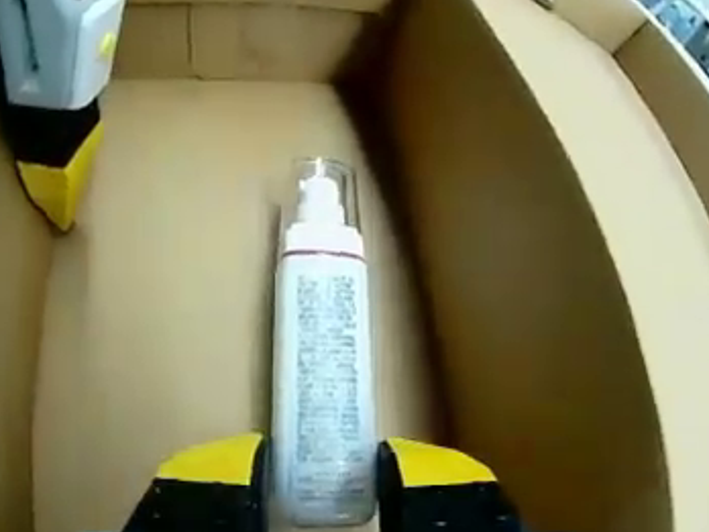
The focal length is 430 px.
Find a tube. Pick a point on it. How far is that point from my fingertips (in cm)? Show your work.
Where the fingertips would meet: pixel (340, 424), depth ≈ 12.8 cm
Tube: pixel (322, 422), depth ≈ 11.0 cm
Ahead = object depth - fingertip depth = 11.0 - 12.8 = -1.8 cm
Right of the fingertips ≈ -0.6 cm
Down from the fingertips ≈ -0.8 cm
Distance = √(ahead² + right² + down²) = √((-1.8)² + (-0.6)² + (-0.8)²) = 2.1 cm
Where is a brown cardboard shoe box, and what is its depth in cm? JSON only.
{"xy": [597, 292], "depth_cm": 8.4}
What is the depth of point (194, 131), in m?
0.191
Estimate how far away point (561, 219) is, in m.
0.097
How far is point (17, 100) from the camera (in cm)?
9.4
